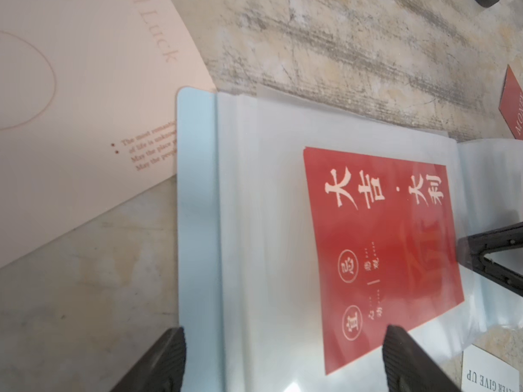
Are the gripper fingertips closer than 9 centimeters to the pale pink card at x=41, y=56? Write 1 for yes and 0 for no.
0
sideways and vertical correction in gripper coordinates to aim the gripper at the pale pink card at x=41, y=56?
left 8.5 centimeters, up 8.0 centimeters
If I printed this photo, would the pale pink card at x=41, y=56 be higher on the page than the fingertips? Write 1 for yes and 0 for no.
1
